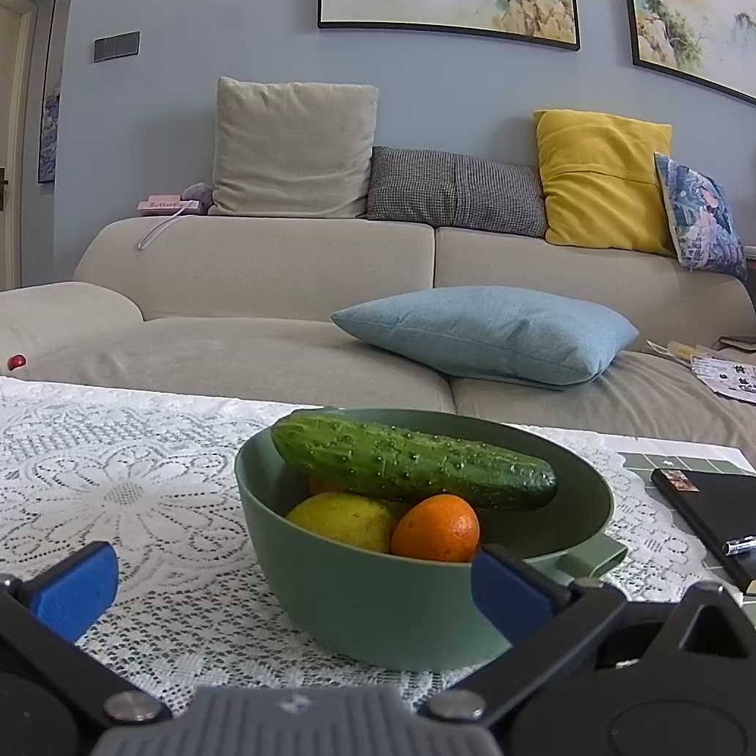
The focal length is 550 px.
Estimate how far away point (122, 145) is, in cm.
155.3
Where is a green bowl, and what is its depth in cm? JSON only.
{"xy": [379, 613], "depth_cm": 20.5}
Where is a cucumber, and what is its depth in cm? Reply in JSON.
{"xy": [412, 462], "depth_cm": 27.4}
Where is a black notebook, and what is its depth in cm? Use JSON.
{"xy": [753, 528], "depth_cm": 32.7}
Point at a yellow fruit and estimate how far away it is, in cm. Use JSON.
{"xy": [342, 521], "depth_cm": 27.0}
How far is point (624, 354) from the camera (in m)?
0.966
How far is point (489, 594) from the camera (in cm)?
10.9
